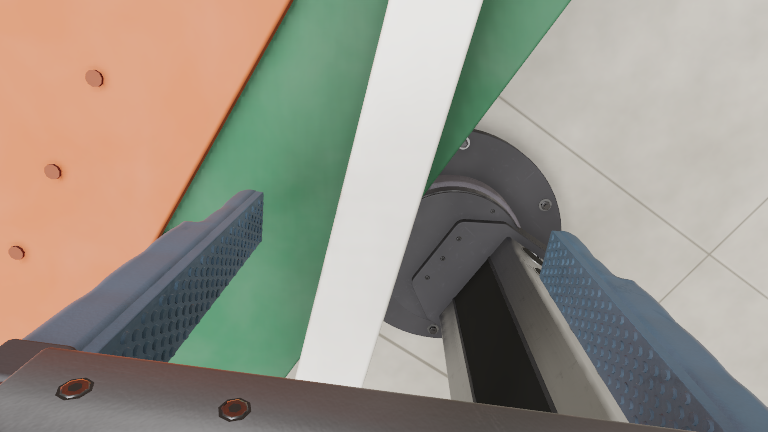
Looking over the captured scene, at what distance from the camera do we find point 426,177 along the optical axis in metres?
0.192

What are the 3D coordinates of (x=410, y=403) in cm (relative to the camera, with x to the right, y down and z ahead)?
(0.4, 3.1, 7.4)

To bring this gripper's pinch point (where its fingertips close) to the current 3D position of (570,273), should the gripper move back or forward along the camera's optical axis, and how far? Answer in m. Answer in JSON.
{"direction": "back", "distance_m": 0.030}

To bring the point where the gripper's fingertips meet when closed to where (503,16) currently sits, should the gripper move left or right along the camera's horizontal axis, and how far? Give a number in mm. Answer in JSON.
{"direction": "right", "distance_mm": 46}

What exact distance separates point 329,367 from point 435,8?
0.551 ft

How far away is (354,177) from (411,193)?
0.082ft

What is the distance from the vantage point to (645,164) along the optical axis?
949mm

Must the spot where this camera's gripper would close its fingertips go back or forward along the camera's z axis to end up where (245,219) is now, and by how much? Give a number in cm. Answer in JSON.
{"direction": "back", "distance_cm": 2.7}

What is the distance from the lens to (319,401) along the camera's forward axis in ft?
0.237

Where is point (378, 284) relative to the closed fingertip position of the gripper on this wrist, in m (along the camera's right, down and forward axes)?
(-0.012, 0.023, 0.001)

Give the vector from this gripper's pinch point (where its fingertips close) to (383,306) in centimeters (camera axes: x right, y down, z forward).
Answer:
(-0.9, 3.3, 0.4)

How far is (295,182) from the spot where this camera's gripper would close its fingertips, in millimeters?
70

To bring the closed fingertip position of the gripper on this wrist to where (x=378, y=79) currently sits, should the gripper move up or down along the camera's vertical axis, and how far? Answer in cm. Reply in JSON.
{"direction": "up", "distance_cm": 6.2}

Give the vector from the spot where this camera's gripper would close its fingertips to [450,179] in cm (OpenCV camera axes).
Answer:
(12.0, -8.0, 68.1)

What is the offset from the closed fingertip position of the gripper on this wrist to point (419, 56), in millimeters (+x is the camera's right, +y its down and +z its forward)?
(4, -70, -32)

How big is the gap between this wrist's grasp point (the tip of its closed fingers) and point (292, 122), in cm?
8.2

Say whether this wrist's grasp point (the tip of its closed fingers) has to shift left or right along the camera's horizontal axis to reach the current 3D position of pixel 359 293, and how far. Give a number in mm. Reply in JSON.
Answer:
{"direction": "left", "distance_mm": 20}

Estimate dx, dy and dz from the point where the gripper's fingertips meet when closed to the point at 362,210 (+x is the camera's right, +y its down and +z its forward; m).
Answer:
(-0.018, -0.011, -0.011)

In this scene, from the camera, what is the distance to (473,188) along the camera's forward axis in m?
0.877

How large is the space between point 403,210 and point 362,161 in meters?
0.027
